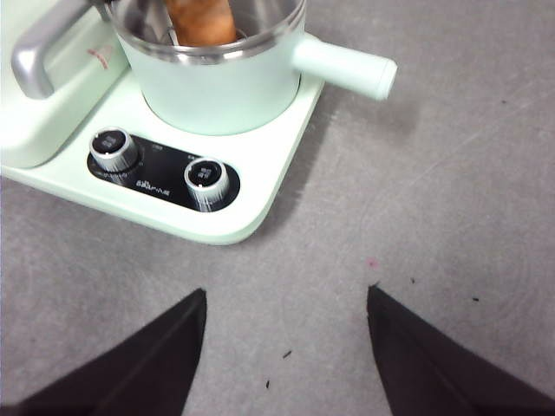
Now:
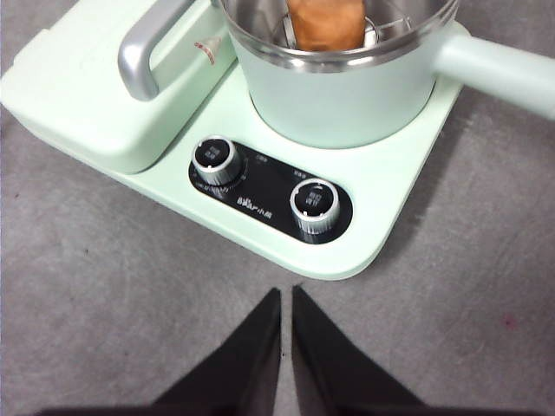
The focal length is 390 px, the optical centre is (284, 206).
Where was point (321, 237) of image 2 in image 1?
[214, 206]
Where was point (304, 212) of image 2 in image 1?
[198, 185]
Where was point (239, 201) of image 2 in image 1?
[138, 184]
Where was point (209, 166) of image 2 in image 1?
[106, 153]
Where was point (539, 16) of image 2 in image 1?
[382, 35]
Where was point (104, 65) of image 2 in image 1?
out of view
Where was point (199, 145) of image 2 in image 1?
[96, 136]
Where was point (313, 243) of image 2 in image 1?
[208, 211]
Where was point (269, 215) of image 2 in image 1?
[167, 193]
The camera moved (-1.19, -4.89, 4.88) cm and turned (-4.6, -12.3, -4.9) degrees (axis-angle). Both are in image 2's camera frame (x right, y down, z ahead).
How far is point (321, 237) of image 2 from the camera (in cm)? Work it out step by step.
In image 1: (214, 206)
Lens distortion: small
With the camera's turn undone = (214, 206) rotated by (4.6, 12.3, 4.9) degrees = (300, 172)
Shift in y = 172 - 237 = -65 px
Pixels from centre = 172 - 206 = -34 px
Depth = (focal length · move down - pixels from centre · move ahead) / shift = (390 · (-4.89) - (-34) · 4.88) / (-65) = (-1907.1 - (-165.92)) / (-65) = -1741.18 / (-65) = 26.8 cm
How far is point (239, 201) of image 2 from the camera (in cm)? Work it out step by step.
In image 1: (138, 184)
Lens distortion: small
With the camera's turn undone = (138, 184) rotated by (4.6, 12.3, 4.9) degrees = (230, 146)
Shift in y = 146 - 201 = -55 px
Pixels from centre = 146 - 206 = -60 px
Depth = (focal length · move down - pixels from centre · move ahead) / shift = (390 · (-4.89) - (-60) · 4.88) / (-55) = (-1907.1 - (-292.8)) / (-55) = -1614.3 / (-55) = 29.4 cm
